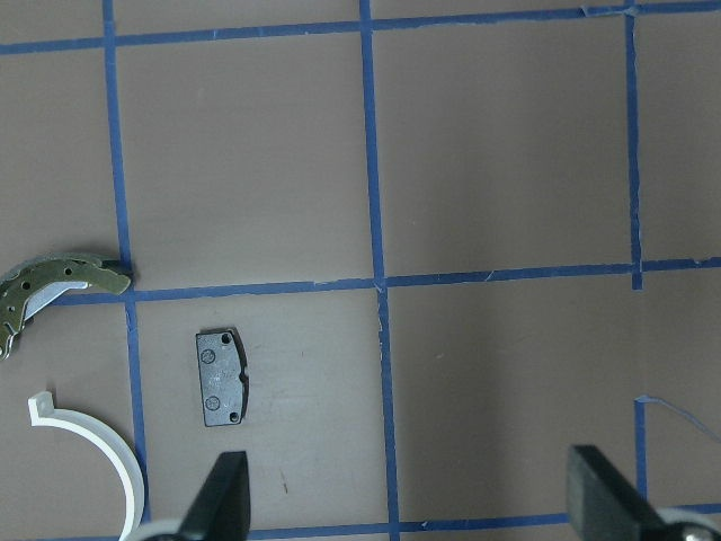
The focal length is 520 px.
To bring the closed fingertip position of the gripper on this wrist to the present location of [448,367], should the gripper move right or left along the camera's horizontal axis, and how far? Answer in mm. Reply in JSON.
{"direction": "right", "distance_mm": 69}

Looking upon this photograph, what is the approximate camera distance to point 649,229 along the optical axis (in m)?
0.49

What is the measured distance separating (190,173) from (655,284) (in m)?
0.45

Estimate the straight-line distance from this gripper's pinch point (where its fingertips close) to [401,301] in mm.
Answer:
340

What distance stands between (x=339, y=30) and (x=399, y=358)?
0.31m

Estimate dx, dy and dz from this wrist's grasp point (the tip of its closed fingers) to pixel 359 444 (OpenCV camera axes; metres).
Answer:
(-0.016, 0.108, 0.344)

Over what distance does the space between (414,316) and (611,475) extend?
373mm

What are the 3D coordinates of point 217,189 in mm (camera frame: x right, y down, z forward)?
(-138, -78, 494)

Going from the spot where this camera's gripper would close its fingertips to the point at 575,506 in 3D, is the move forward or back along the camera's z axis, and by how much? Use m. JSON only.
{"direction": "back", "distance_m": 0.020}

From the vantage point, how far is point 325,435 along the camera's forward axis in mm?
504

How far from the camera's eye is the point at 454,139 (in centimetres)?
49.1

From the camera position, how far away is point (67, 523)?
0.51 metres

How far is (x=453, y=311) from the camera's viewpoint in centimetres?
49.8

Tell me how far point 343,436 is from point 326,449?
0.02m

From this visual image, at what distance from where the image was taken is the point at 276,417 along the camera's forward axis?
503 millimetres

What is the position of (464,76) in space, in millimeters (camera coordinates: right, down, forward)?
(94, -184, 488)

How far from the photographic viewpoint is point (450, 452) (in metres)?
0.50

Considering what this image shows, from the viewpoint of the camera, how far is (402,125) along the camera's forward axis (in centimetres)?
49.0

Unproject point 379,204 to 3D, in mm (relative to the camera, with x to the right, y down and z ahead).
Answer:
(15, -64, 494)

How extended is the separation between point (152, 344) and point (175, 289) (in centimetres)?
5.8

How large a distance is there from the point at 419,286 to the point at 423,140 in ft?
0.45

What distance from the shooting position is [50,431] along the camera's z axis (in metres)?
0.51
